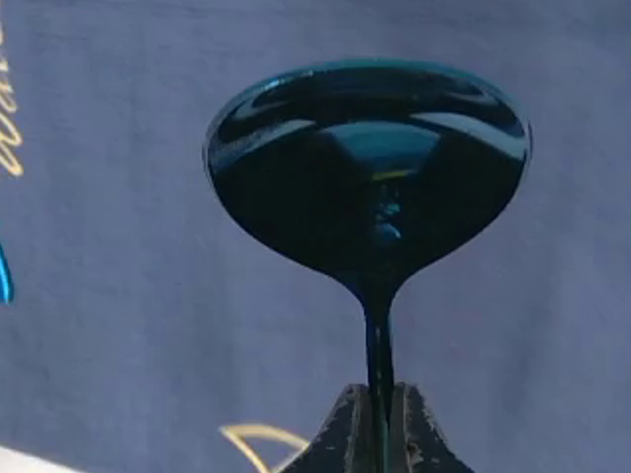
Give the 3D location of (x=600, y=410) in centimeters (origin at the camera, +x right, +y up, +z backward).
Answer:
(10.4, -6.3, -27.0)

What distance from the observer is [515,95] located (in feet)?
0.843

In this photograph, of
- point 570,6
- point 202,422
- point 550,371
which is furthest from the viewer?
point 202,422

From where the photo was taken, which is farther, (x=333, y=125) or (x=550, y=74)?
(x=550, y=74)

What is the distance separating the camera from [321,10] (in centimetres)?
28.0

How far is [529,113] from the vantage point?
0.256 metres

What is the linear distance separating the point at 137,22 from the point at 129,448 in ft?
0.643

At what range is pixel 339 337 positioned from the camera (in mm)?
311

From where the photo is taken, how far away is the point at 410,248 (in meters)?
0.134

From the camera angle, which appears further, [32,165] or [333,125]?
[32,165]

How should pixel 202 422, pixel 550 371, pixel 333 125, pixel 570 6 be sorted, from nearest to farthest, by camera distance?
pixel 333 125 < pixel 570 6 < pixel 550 371 < pixel 202 422

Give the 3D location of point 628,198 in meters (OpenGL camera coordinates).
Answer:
(0.103, 0.013, -0.248)

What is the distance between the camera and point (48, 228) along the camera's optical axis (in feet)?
1.199

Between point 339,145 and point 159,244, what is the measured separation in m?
0.221

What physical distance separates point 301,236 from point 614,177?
152 mm

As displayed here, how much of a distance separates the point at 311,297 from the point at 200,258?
52 mm

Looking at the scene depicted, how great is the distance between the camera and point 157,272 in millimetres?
344

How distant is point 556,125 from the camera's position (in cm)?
25.3

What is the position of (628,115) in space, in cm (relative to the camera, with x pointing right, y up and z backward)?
(10.0, 3.9, -24.2)

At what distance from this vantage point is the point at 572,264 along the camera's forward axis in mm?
262
